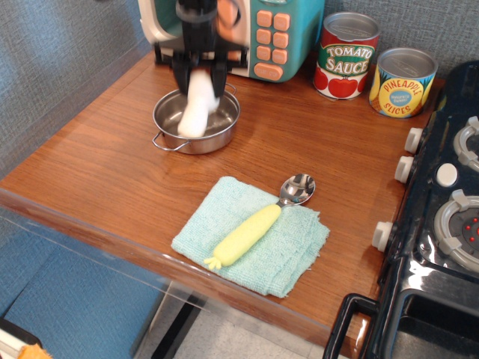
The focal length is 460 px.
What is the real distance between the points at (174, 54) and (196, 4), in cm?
7.1
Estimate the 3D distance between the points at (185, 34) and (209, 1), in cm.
4.2
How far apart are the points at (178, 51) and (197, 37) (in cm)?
3.8
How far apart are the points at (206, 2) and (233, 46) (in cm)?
6.1
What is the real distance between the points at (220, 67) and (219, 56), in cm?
1.2
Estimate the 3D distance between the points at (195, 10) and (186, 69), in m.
0.083
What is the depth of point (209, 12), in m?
0.430
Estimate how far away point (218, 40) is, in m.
0.477
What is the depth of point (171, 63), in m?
0.480
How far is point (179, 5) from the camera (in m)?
0.431
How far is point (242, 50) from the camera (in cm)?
46.8
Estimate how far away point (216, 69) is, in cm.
48.0
